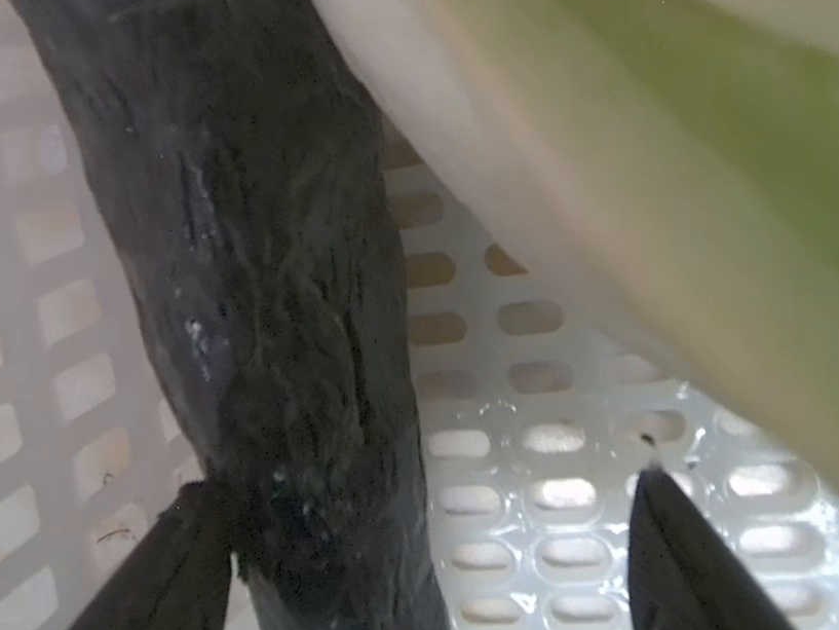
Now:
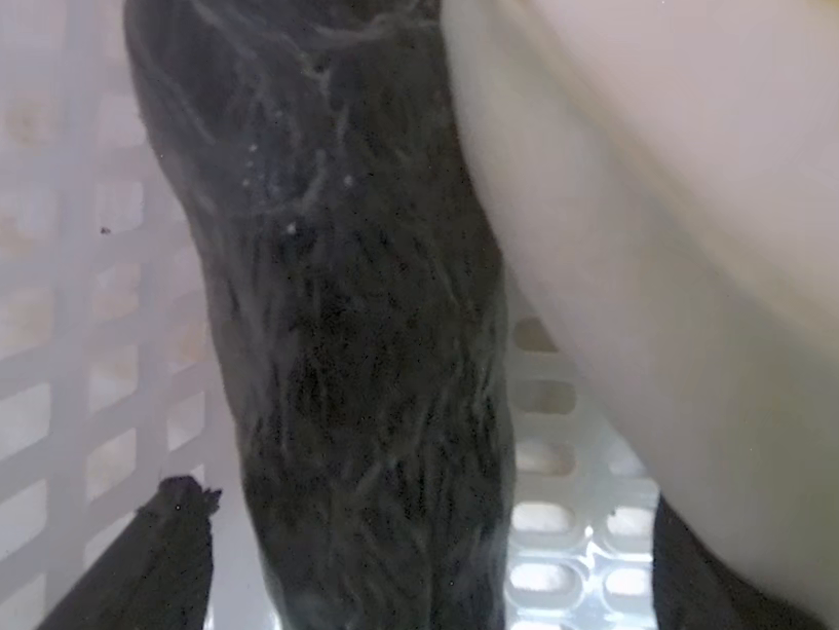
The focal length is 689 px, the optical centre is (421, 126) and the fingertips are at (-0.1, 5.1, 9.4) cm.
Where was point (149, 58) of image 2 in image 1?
out of view
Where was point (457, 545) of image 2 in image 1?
[371, 319]
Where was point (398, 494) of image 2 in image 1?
[314, 275]
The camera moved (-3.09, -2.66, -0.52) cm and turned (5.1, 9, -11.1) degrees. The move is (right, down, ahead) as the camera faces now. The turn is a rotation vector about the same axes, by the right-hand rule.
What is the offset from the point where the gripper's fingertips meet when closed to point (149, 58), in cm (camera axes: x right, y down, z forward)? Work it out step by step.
Match in image 1: out of view, so can't triangulate
Estimated depth ≈ 8.3 cm
Right of the camera = (x − centre x) × depth ÷ focal length = (149 − 421) × 8.3 ÷ 689 = -3.3 cm
Down from the camera = (y − centre y) × depth ÷ focal length = (58 − 126) × 8.3 ÷ 689 = -0.8 cm
From the fingertips = (right, down, depth) − fingertips = (-3.3, -0.8, 8.3) − (-0.1, 5.1, 9.4) = (-3.2, -5.9, -1.1) cm
Between the fingers? no
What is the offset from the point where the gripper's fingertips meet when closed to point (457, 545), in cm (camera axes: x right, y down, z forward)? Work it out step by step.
Match in image 1: (371, 319)
Lens distortion: small
Corrected for the turn = (371, 319) rotated by (-5.1, -9, 11.1) degrees = (212, 368)
Disparity in x = 212 − 457 = -245 px
Pixels from centre = 212 − 421 = -209 px
Depth = (focal length × move right − pixels from centre × move ahead) ÷ disparity = (689 × (-3.09) − (-209) × (-0.52)) ÷ (-245) = (-2129.01 − 108.68) ÷ (-245) = -2237.69 ÷ (-245) = 9.1 cm
Right of the camera ≈ 0.5 cm
Down from the camera ≈ 5.2 cm
From the fingertips = (right, down, depth) − fingertips = (0.5, 5.2, 9.1) − (-0.1, 5.1, 9.4) = (0.6, 0.1, -0.3) cm
Between the fingers? yes
